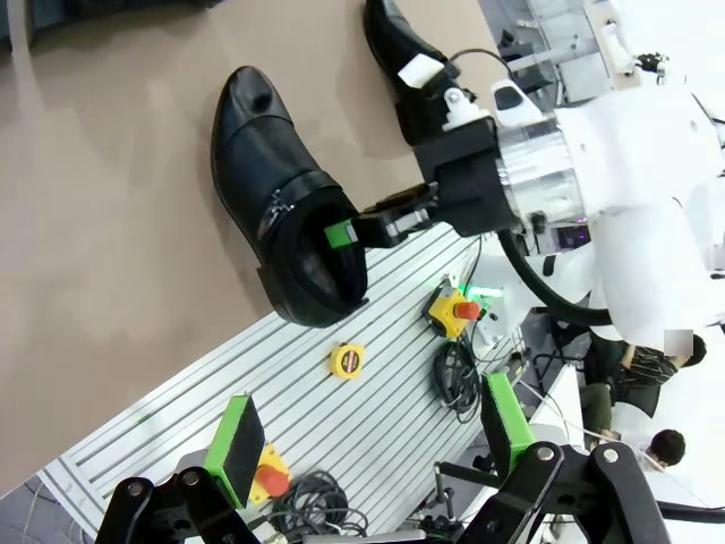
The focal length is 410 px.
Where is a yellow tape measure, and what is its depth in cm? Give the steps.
Position in the image: (348, 358)
Opposite edges: (346, 343), (346, 379)
Span in the image = 379 - 343 = 36 px
Physical span: about 6.0 cm
Depth = focal length * physical span / span in the image = 410 * 6.0 / 36 = 68.3 cm
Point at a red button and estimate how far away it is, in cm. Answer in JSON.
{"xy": [459, 309], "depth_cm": 80.2}
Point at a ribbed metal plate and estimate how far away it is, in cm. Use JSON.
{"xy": [374, 329], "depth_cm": 75.5}
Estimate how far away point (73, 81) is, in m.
0.30
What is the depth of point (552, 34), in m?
3.22
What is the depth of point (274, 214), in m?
0.35
